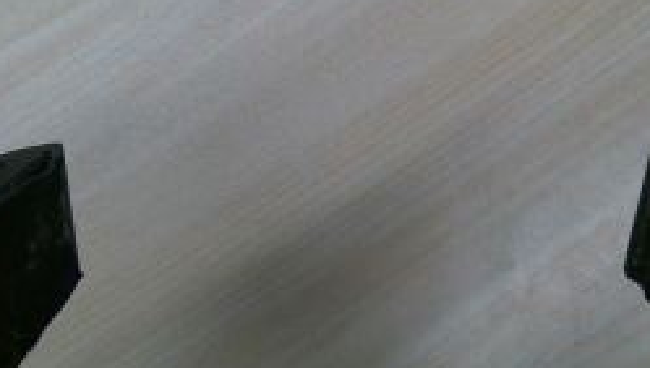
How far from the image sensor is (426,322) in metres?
0.145

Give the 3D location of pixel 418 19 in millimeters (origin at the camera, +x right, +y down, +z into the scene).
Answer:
(25, -45, 152)

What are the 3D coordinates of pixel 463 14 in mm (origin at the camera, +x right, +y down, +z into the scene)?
(38, -46, 153)

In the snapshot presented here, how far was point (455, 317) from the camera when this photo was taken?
0.145 metres

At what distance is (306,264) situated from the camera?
0.474 ft

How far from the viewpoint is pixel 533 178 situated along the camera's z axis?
0.491 feet

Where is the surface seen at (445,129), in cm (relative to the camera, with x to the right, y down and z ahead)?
(3.2, -1.5, 15.0)

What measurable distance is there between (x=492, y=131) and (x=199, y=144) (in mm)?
77

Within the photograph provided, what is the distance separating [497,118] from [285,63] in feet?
0.190

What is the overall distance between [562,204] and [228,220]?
0.087m

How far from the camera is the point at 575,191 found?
0.492 ft

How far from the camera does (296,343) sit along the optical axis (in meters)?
0.143

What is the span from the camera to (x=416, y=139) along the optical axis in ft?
0.489

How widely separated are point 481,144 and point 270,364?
0.078 metres

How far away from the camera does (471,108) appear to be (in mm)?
151

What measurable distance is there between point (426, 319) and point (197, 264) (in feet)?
0.196

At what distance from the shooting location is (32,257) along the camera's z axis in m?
0.078

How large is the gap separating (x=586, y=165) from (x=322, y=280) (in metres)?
0.076
